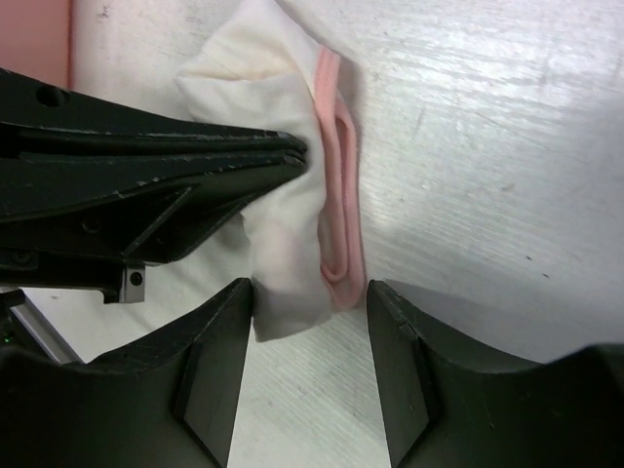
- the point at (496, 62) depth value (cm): 11.3
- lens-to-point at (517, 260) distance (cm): 12.0
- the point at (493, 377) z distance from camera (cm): 4.4
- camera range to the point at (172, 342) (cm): 8.3
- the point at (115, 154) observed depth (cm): 12.2
